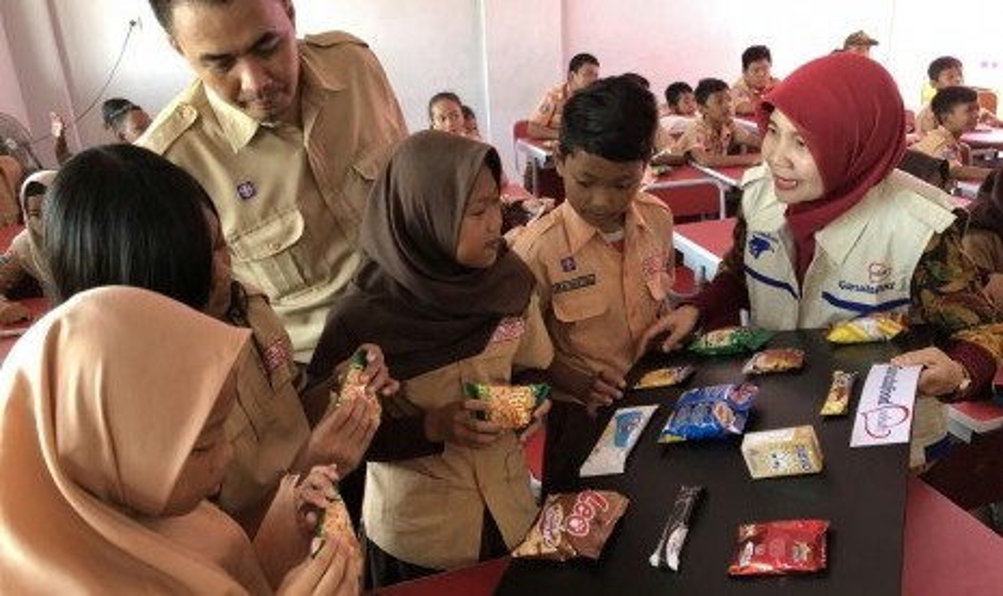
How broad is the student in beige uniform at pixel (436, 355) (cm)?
Side to side, the width of the student in beige uniform at pixel (436, 355) is about 36.9 cm.
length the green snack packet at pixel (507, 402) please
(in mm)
Judging from the image, the green snack packet at pixel (507, 402) is about 109 mm long.
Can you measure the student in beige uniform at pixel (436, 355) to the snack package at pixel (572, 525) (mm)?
A straight line from the student in beige uniform at pixel (436, 355) to the snack package at pixel (572, 525) would be 437 mm long.
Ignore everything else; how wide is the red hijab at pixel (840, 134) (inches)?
Side to side, the width of the red hijab at pixel (840, 134) is about 9.8 in.
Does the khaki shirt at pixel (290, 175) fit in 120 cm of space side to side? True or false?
true
